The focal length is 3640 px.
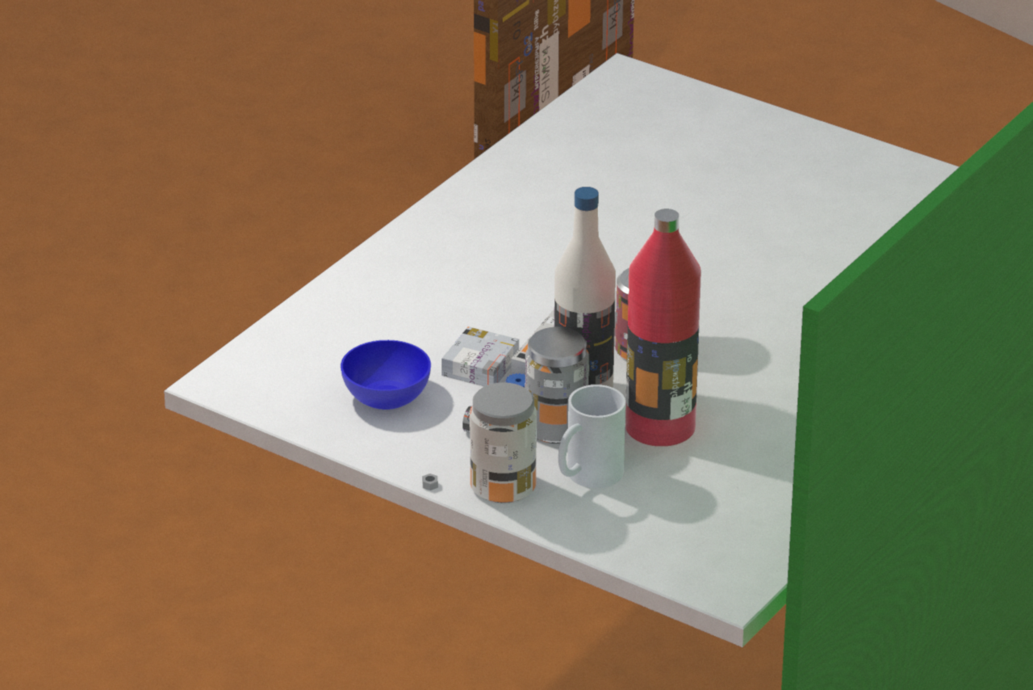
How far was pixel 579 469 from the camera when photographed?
4444 millimetres

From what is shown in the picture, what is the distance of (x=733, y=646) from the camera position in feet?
18.593

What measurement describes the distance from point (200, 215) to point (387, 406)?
2212 mm

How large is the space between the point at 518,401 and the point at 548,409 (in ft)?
0.407

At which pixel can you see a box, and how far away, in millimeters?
[479, 357], 4643 millimeters

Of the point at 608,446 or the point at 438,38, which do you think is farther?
the point at 438,38

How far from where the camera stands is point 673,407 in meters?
4.500

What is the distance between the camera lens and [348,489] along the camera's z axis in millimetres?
6008

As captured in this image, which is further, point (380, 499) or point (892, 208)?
point (380, 499)

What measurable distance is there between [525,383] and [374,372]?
0.752 feet

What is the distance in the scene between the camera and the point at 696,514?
441.4cm

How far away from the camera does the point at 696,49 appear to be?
7236mm

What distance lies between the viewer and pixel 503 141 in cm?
514.4

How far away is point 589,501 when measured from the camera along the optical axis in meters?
4.435

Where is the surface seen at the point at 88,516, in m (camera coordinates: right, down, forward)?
(-0.698, 0.280, 5.943)

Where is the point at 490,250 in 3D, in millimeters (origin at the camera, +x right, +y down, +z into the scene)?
(-35, -127, 4906)

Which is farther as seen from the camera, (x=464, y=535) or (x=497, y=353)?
(x=464, y=535)

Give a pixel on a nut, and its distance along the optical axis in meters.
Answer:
(429,481), 4.450 meters

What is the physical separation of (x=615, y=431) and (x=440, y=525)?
1.536 m
